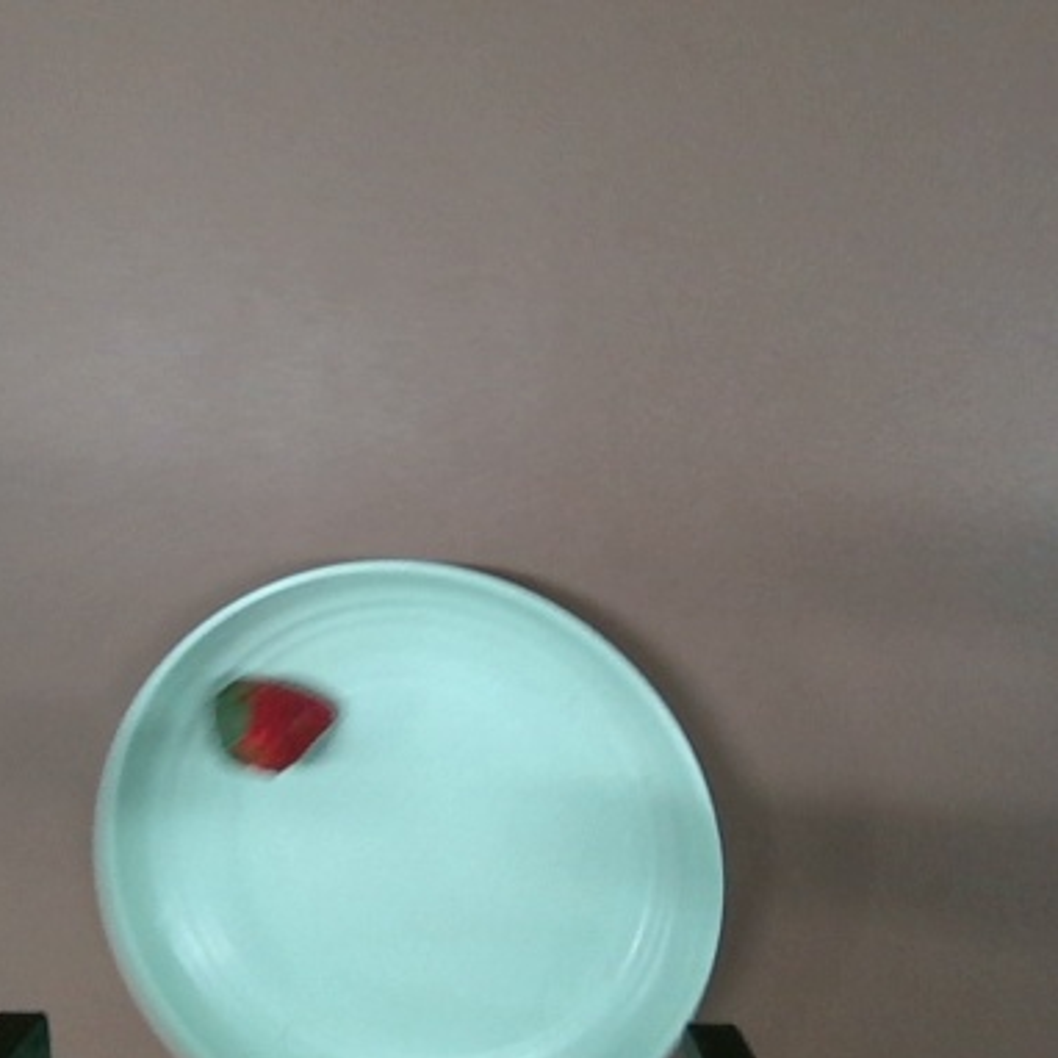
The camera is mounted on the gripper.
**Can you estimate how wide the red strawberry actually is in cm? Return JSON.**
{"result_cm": 3.5}

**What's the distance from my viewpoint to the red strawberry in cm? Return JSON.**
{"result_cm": 32.9}

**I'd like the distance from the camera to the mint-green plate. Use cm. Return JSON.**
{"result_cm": 36.0}

